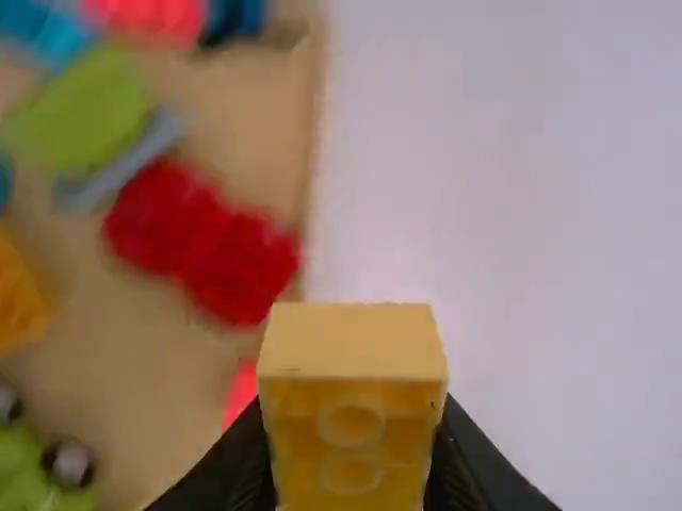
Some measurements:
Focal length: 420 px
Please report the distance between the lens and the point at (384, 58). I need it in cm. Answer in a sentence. Relative to the camera, the point at (384, 58) sits at a depth of 24.5cm.
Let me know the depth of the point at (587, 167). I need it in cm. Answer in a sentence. Along the camera's viewing axis, the point at (587, 167) is 26.1cm out.
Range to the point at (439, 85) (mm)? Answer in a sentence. The distance between the lens and the point at (439, 85) is 249mm.
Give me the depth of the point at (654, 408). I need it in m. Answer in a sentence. In this image, the depth of the point at (654, 408) is roughly 0.267m.
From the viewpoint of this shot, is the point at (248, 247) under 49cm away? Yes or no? Yes
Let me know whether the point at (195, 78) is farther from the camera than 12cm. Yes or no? Yes
